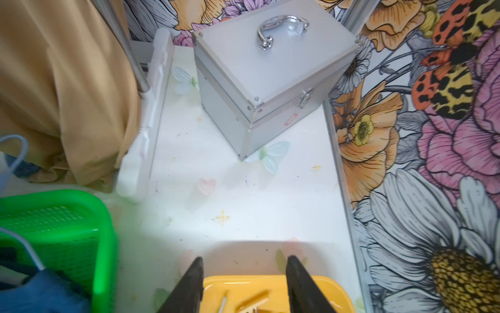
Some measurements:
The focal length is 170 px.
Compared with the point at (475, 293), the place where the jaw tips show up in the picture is higher.
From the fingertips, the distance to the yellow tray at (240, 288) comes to 24.2 centimeters.
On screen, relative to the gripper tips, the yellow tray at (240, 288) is lower.
